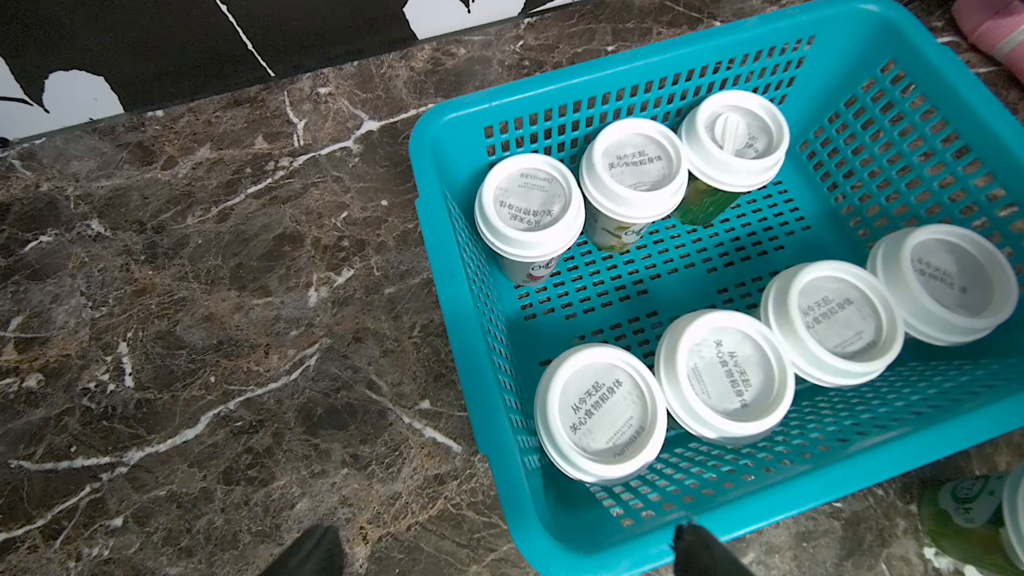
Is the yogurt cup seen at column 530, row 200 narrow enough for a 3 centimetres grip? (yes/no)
No

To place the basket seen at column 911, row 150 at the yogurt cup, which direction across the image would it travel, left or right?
Left

